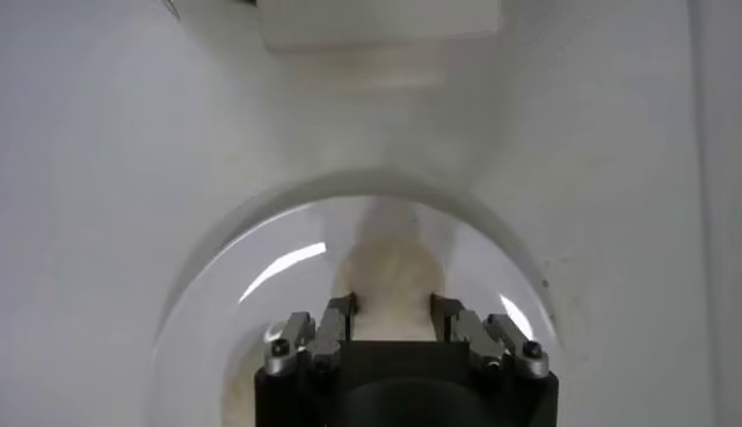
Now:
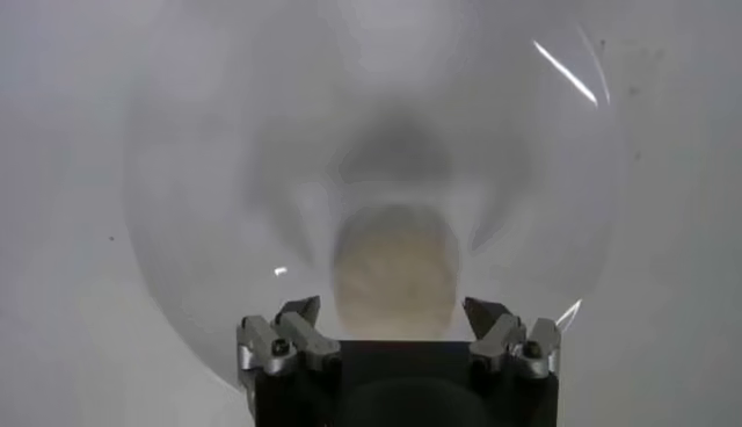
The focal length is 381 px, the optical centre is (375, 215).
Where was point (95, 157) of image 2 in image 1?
[124, 382]
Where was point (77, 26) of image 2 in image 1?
[115, 280]
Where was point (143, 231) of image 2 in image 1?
out of view
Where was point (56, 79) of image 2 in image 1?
[97, 322]
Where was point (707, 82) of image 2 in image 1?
[626, 291]
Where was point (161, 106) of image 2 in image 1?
[179, 352]
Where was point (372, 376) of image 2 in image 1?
on the gripper
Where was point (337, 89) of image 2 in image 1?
[319, 322]
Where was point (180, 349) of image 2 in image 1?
out of view
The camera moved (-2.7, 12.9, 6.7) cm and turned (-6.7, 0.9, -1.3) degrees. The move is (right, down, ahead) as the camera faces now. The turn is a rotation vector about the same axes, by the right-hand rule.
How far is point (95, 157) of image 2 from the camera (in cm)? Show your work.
Same point in image 1: (124, 382)
Lens distortion: small
With the camera's turn undone = (124, 382) rotated by (6.7, -0.9, 1.3) degrees = (123, 327)
Disparity in y = 327 - 157 = 170 px
Pixels from centre = 327 - 215 = 112 px
Depth = (focal length * move down - pixels from centre * move ahead) / disparity = (381 * 12.9 - 112 * 6.7) / 170 = (4914.9 - 750.4) / 170 = 4164.5 / 170 = 24.5 cm
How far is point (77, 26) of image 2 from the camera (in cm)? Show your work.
Same point in image 1: (115, 280)
Lens distortion: small
With the camera's turn undone = (115, 280) rotated by (6.7, -0.9, 1.3) degrees = (108, 229)
Disparity in y = 229 - 26 = 203 px
Pixels from centre = 229 - 215 = 14 px
Depth = (focal length * move down - pixels from centre * move ahead) / disparity = (381 * 12.9 - 14 * 6.7) / 203 = (4914.9 - 93.8) / 203 = 4821.1 / 203 = 23.7 cm
